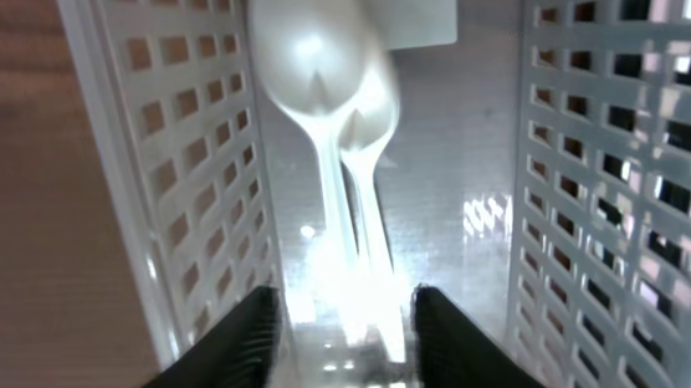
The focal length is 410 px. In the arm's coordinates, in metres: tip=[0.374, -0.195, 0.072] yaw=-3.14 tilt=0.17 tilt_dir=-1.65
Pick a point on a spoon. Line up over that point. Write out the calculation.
Spoon: at (367, 133)
Spot straight below the gripper: (337, 192)
Gap right in the picture ≈ 0.011 m
Gap up in the picture ≈ 0.028 m
Picture right, in the arm's axes = (cos(yaw), sin(yaw)) = (cos(-3.14), sin(-3.14)) = (-1.000, -0.002)
Picture up, in the arm's axes = (-sin(yaw), cos(yaw)) = (0.002, -1.000)
Move = gap right × picture right + gap up × picture up = 0.011 × (-1.000, -0.002) + 0.028 × (0.002, -1.000) = (-0.011, -0.028) m
Target = tip + move = (0.374, -0.195) + (-0.011, -0.028) = (0.363, -0.223) m
Distance to move = √((-0.011)² + (-0.028)²) = 0.030 m
Lined up already (within 0.02 m)? 0.030 ≥ 0.02, so no
